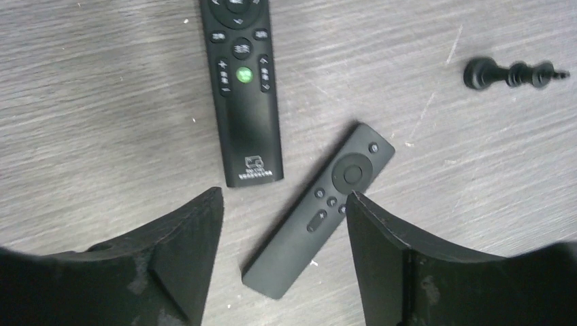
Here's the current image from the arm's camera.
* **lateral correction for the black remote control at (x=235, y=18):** Left
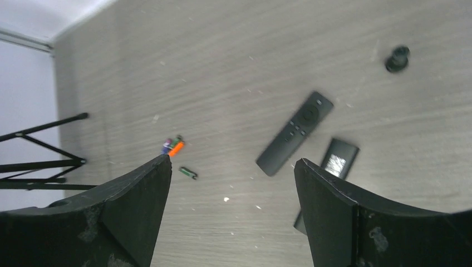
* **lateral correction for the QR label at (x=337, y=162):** Right
